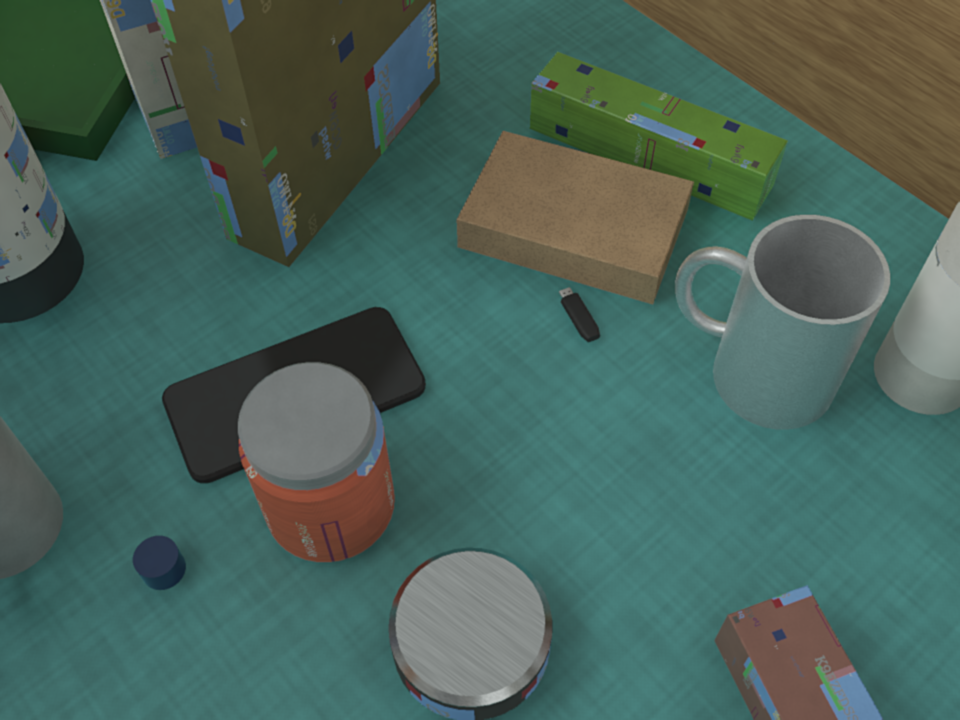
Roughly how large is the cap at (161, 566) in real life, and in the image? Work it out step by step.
True size ~ 3.1 cm
Endpoints: (144, 540), (174, 585)
Apparent size = sqrt((174 - 144)**2 + (585 - 540)**2) = 54 px
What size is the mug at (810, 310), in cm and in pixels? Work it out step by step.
True size ~ 11.3 cm
Endpoints: (717, 353), (889, 274)
Apparent size = sqrt((889 - 717)**2 + (353 - 274)**2) = 189 px
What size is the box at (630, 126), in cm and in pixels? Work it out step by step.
True size ~ 18.3 cm
Endpoints: (531, 88), (774, 182)
Apparent size = sqrt((774 - 531)**2 + (182 - 88)**2) = 261 px
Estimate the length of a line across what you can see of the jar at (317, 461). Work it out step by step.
True size ~ 7.1 cm
Endpoints: (251, 484), (384, 440)
Apparent size = sqrt((384 - 251)**2 + (484 - 440)**2) = 140 px
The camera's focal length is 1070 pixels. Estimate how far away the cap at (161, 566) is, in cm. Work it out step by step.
Depth = focal length * true size / apparent size = 1070 * 3.1 / 54 = 61.4 cm
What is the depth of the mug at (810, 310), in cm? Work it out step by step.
Depth = focal length * true size / apparent size = 1070 * 11.3 / 189 = 64.0 cm
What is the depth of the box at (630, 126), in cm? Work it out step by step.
Depth = focal length * true size / apparent size = 1070 * 18.3 / 261 = 75.0 cm
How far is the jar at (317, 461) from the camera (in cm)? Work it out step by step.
Depth = focal length * true size / apparent size = 1070 * 7.1 / 140 = 54.3 cm
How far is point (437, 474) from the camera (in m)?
0.64
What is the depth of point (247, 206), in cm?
68.9
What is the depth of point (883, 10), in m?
0.97
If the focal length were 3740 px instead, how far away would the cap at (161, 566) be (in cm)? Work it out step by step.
Depth = focal length * true size / apparent size = 3740 * 3.1 / 54 = 214.7 cm
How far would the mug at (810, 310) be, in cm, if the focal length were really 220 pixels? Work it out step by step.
Depth = focal length * true size / apparent size = 220 * 11.3 / 189 = 13.2 cm
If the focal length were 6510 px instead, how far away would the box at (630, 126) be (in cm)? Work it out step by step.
Depth = focal length * true size / apparent size = 6510 * 18.3 / 261 = 456.4 cm
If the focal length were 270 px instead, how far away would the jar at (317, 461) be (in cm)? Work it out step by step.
Depth = focal length * true size / apparent size = 270 * 7.1 / 140 = 13.7 cm
